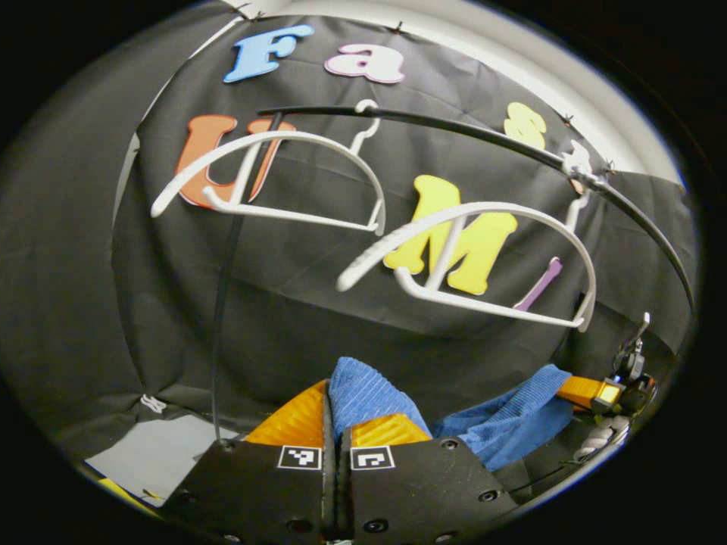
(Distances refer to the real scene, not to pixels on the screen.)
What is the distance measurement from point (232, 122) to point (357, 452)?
25.17 inches

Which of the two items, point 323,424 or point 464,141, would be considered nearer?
point 323,424

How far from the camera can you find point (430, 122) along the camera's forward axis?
0.183 m

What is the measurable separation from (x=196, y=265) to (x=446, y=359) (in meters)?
0.761

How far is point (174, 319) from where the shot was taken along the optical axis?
0.549 m

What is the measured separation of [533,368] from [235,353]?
1.123 metres

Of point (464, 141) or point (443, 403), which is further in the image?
point (443, 403)

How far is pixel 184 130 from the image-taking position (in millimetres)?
362

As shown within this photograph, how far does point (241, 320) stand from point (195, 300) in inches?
6.22

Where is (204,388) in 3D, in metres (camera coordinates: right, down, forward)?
(-0.586, 0.503, 0.668)

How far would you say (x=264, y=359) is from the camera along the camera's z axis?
1.947 ft

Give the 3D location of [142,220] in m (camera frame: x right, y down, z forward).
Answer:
(-0.564, -0.161, 0.416)

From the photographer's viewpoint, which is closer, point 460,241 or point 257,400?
point 460,241

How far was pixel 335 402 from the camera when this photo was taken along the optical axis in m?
0.102

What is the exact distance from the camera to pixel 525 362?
0.738m

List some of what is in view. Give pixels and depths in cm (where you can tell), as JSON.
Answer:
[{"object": "dark rail", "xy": [461, 128], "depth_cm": 17.1}, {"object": "blue garment", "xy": [507, 424]}]

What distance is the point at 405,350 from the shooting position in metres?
0.615

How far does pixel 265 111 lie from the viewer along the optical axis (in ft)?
0.851
